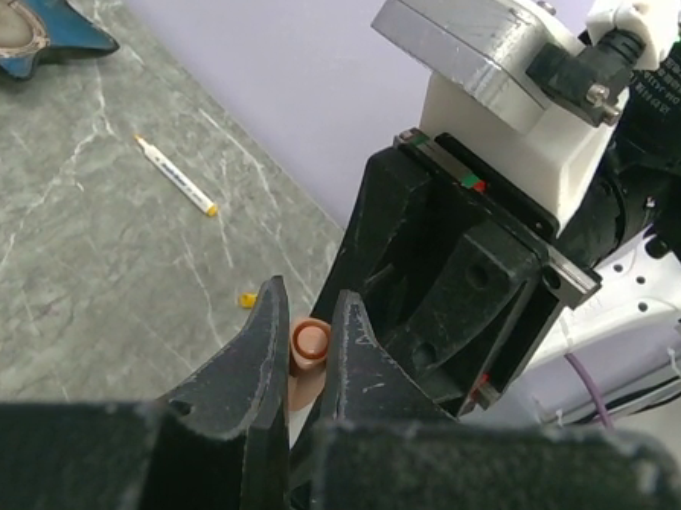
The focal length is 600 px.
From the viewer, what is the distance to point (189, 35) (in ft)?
2.53

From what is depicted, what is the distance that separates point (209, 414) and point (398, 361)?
0.405 ft

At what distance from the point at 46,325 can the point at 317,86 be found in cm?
44.1

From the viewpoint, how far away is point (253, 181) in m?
0.69

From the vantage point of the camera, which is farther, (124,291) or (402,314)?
(124,291)

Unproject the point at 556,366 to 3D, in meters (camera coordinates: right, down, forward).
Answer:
(0.280, 0.143, 0.772)

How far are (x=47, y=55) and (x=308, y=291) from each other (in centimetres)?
34.5

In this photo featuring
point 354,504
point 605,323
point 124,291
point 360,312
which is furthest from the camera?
point 124,291

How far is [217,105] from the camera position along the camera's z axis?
732 mm

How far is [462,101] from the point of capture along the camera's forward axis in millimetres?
179

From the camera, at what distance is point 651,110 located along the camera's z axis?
19.6 centimetres

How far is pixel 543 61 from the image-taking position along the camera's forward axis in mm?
135

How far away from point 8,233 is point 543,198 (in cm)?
42.3

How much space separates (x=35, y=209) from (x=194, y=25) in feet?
1.27

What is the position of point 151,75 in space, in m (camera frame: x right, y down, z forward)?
(-0.219, -0.209, 0.684)

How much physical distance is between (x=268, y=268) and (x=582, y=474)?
598 mm

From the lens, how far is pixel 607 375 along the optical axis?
743 mm

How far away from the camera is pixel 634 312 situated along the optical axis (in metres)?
0.46

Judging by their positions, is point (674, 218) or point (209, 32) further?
point (209, 32)

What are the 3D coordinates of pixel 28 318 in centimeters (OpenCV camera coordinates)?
(-22.3, 4.6, 42.9)

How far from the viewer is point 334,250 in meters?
0.72

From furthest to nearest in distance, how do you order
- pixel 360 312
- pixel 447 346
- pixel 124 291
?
pixel 124 291, pixel 447 346, pixel 360 312
